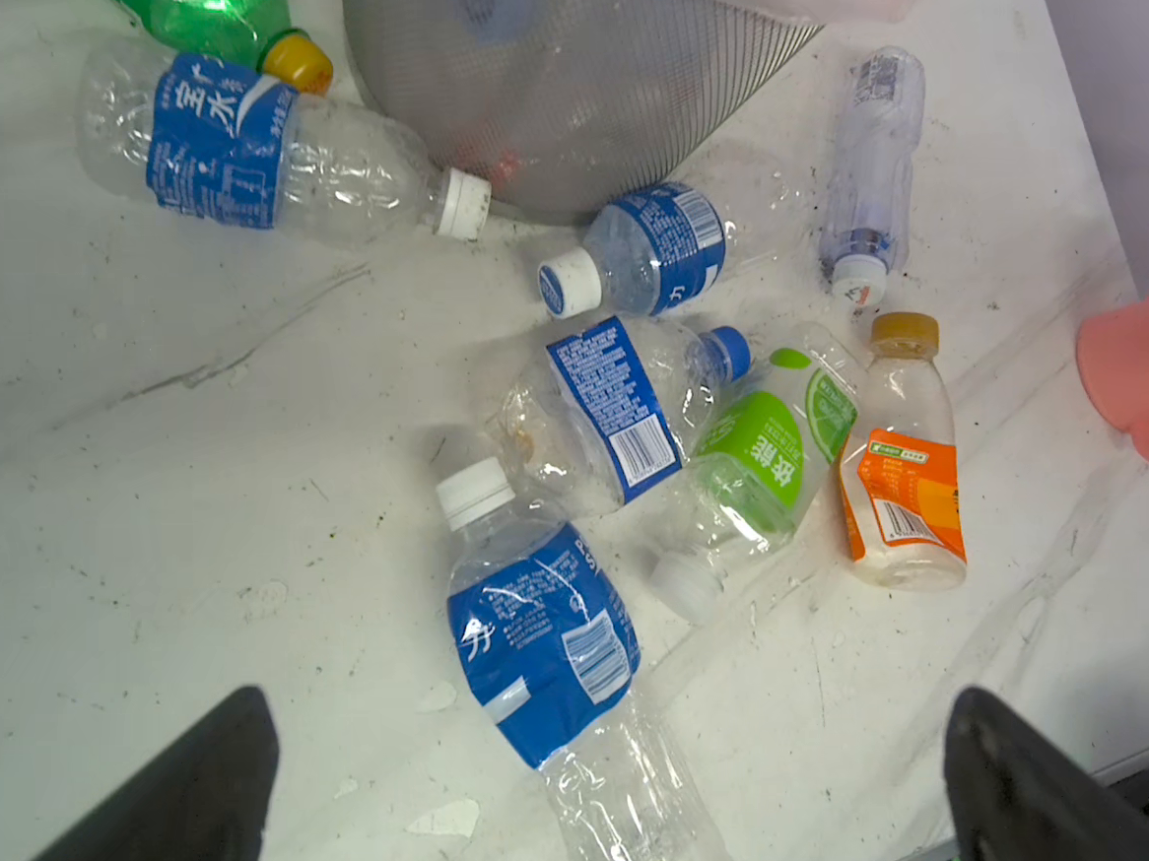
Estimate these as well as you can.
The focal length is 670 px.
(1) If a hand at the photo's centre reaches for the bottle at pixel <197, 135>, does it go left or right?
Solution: left
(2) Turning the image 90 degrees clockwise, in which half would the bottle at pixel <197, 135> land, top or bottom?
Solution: top
